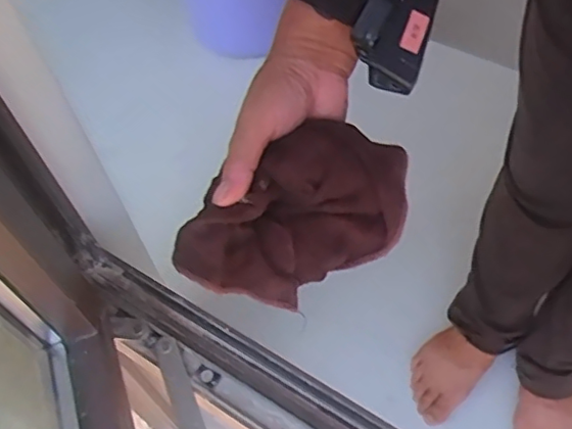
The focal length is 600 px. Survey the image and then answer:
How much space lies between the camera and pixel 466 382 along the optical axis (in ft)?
2.907

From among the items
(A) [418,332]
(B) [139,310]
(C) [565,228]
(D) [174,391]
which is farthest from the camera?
(A) [418,332]

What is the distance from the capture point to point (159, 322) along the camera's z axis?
18.77 inches

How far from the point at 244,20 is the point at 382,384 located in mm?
883

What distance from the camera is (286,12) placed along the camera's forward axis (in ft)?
1.272

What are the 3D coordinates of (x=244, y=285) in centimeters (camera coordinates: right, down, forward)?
(-2.7, 4.6, 38.6)

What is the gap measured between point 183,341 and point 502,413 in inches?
25.72

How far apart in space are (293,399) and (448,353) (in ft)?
1.722

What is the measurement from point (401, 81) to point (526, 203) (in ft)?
1.078

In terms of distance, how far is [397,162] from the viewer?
0.408m

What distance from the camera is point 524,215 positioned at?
0.654 meters

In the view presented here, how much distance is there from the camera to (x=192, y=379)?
17.20 inches

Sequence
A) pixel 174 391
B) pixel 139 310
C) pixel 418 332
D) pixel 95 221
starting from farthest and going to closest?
pixel 95 221 > pixel 418 332 > pixel 139 310 > pixel 174 391

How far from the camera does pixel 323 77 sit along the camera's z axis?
15.42 inches

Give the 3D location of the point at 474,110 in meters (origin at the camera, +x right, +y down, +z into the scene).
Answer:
(0.306, -0.169, 0.968)

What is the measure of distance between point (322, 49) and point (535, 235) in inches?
15.43

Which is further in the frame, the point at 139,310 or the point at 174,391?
the point at 139,310

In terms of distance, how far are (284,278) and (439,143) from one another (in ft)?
2.175

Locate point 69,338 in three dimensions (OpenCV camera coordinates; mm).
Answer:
(-146, 84, 403)

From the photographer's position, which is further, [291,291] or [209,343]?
[209,343]

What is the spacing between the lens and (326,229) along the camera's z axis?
38.7 centimetres

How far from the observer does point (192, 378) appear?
43.7 centimetres

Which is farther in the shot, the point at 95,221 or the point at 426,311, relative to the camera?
the point at 95,221
